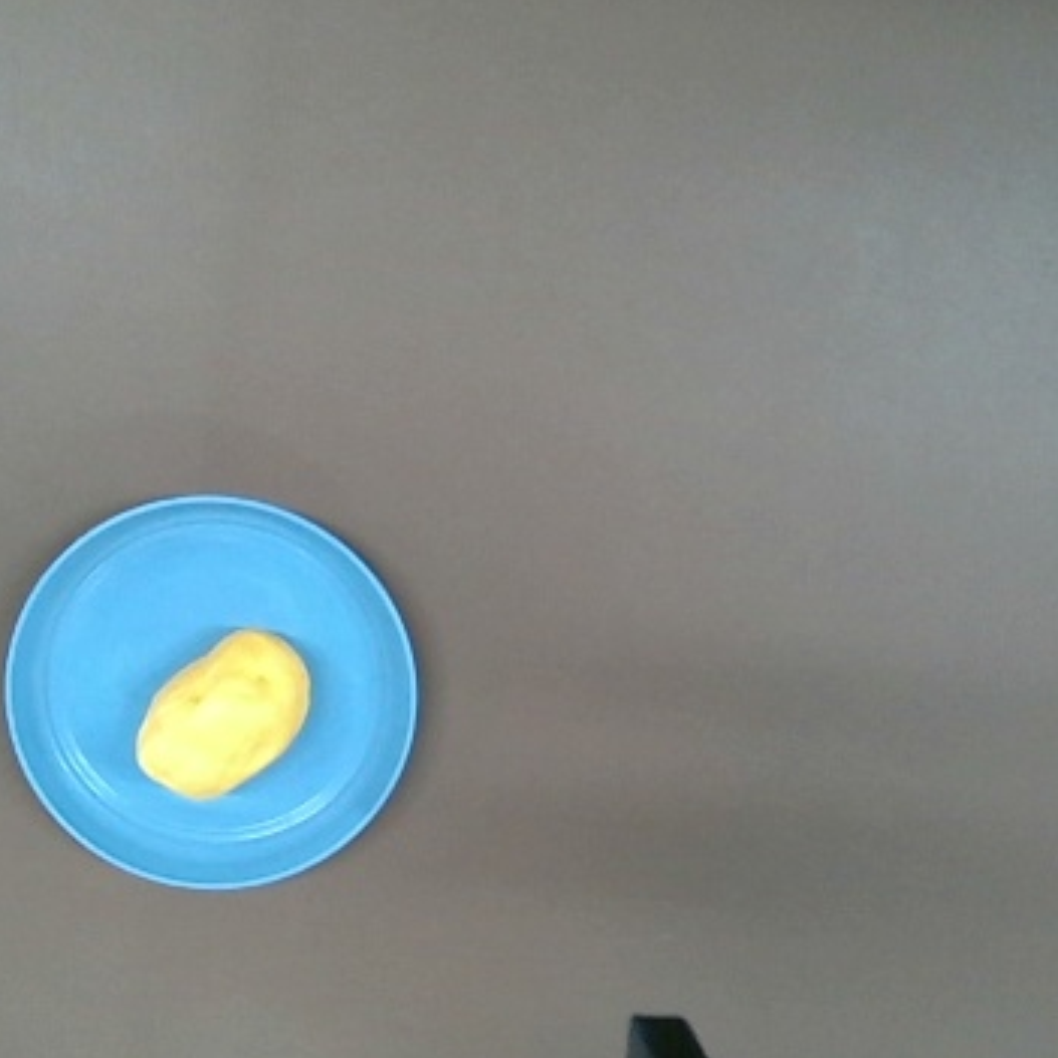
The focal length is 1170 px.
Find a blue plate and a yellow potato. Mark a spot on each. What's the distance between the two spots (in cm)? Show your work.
Blue plate: pixel (161, 580), depth ≈ 57.1 cm
Yellow potato: pixel (233, 706), depth ≈ 54.4 cm
Gap in the image plane ≈ 7.1 cm
Depth gap = 57.1 − 54.4 = 2.7 cm
Distance = √(gap in the image plane² + depth gap²) = √(7.1² + 2.7²) = 7.6 cm
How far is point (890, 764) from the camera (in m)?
0.60
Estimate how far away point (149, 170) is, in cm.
53.4
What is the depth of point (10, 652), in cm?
56.2
